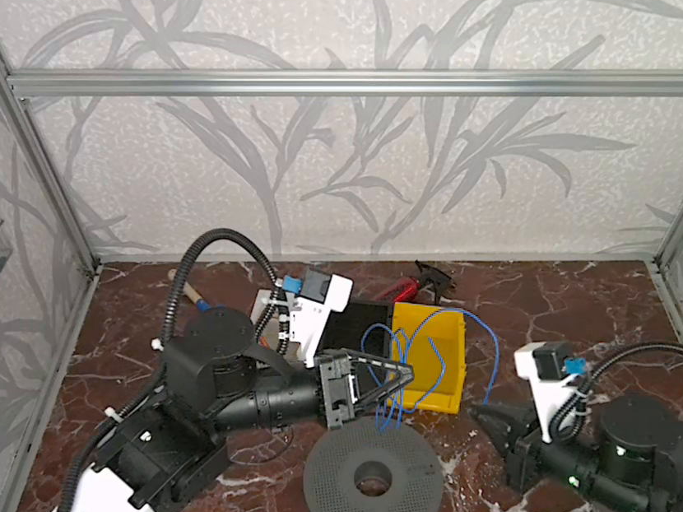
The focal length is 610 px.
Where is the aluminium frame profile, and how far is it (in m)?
(24, 85), 0.957 m
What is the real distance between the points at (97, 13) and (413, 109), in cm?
51.0
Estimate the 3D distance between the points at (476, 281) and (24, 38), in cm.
87.5
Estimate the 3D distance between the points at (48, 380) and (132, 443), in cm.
72.7
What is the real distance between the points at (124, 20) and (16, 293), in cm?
48.6
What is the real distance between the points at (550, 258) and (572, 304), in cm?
12.5
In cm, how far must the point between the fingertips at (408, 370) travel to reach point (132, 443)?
26.2
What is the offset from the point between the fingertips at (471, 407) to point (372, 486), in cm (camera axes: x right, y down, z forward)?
-10.1, 16.0, 25.0
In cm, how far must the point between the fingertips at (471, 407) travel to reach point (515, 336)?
48.1
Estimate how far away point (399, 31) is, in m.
0.93
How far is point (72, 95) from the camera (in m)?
1.00
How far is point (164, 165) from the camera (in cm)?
110.9
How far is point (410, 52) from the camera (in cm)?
95.6
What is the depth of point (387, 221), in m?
1.22
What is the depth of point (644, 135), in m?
1.08
